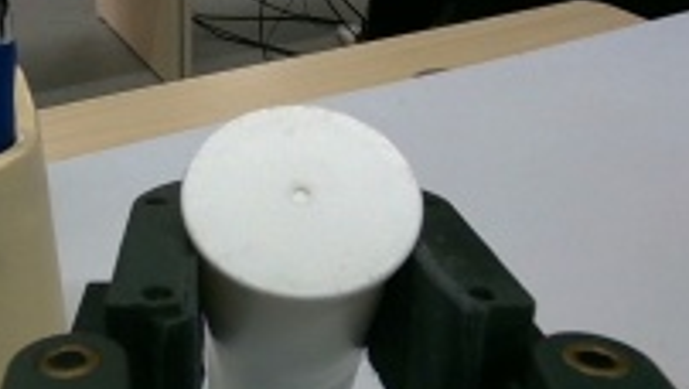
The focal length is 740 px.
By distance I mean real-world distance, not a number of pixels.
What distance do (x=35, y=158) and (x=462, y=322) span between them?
0.157m

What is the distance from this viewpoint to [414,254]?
0.294ft

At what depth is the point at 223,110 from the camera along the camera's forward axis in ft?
1.607

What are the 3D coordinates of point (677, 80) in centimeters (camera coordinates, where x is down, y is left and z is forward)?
(-7.8, -22.2, 54.4)

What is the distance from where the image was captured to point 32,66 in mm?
1888

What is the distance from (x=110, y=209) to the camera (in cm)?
36.0

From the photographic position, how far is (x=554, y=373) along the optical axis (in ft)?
0.232

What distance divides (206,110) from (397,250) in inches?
16.39

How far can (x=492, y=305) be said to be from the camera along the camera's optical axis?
77 millimetres

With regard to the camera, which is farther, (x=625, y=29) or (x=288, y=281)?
(x=625, y=29)

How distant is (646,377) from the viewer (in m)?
0.072

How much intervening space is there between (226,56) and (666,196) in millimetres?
1651

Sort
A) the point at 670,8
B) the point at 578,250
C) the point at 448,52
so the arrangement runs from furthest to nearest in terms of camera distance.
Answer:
the point at 670,8
the point at 448,52
the point at 578,250

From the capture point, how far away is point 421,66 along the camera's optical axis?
1.889 feet

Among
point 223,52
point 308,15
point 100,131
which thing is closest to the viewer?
point 100,131

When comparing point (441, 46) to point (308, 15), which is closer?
point (441, 46)

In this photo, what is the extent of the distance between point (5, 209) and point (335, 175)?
135 mm

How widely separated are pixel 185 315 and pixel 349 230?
24 mm

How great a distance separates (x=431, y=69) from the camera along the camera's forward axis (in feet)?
1.870

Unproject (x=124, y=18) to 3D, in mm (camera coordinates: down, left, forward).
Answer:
(-495, 618, 2009)

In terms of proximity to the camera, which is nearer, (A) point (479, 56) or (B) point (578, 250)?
(B) point (578, 250)

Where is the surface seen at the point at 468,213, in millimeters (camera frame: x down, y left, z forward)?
(9, -61, 392)
